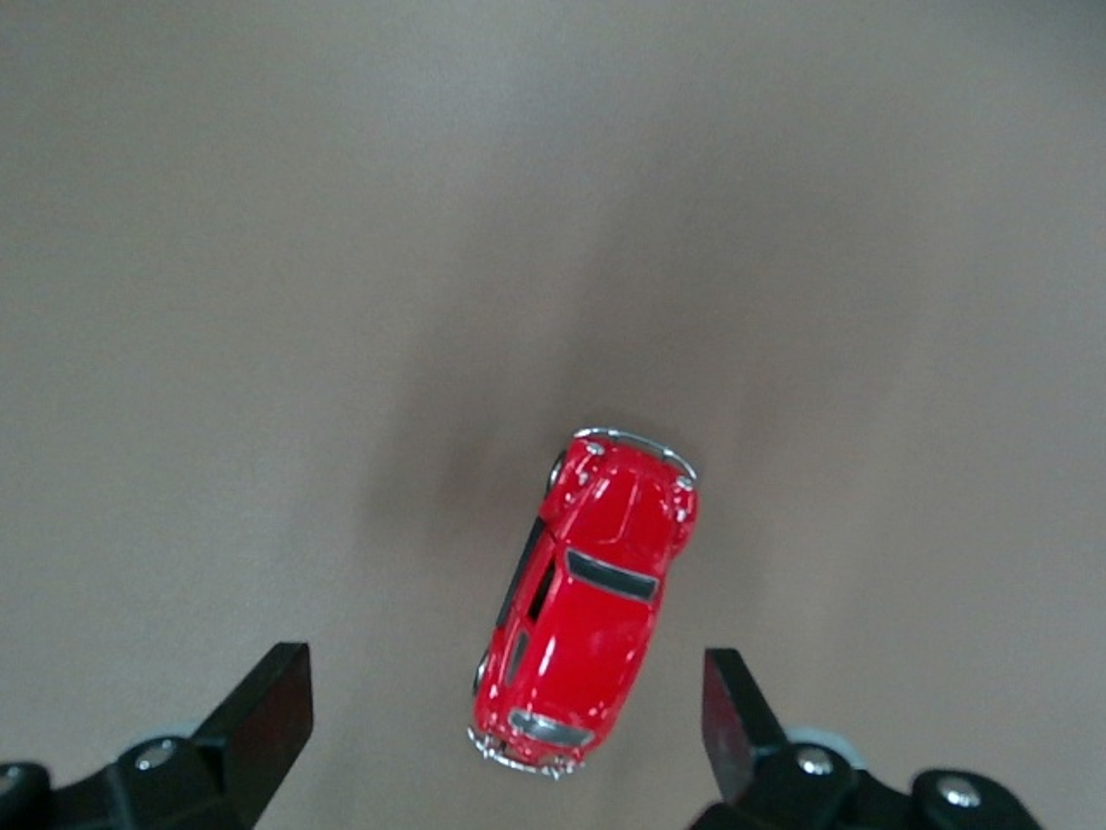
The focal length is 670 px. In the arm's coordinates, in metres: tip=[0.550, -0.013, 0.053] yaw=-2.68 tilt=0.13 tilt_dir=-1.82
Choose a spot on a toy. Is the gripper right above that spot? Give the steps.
Toy: pixel (588, 604)
Where the gripper would land: (510, 618)
Offset right in the image ≈ 0.021 m
Offset up in the image ≈ 0.007 m
Image right, in the arm's axes = (cos(yaw), sin(yaw)) = (cos(-2.68), sin(-2.68)) = (-0.895, -0.445)
Image up, in the arm's axes = (-sin(yaw), cos(yaw)) = (0.445, -0.895)
Move = offset right · image right + offset up · image up = 0.021 · (-0.895, -0.445) + 0.007 · (0.445, -0.895) = (-0.016, -0.016) m
Target = tip + move = (0.550, -0.013) + (-0.016, -0.016) = (0.534, -0.029) m
Distance to move = √((-0.016)² + (-0.016)²) = 0.023 m
Lined up (within 0.02 m)? 0.023 ≥ 0.02, so no
